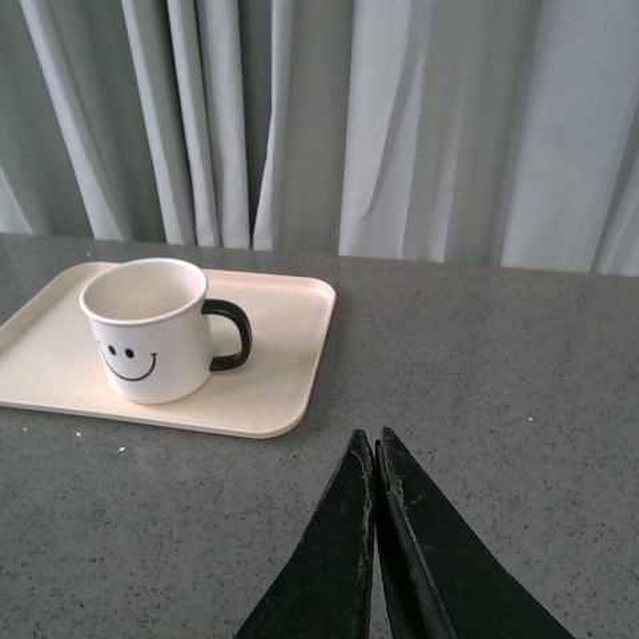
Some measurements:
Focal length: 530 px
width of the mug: 10 centimetres
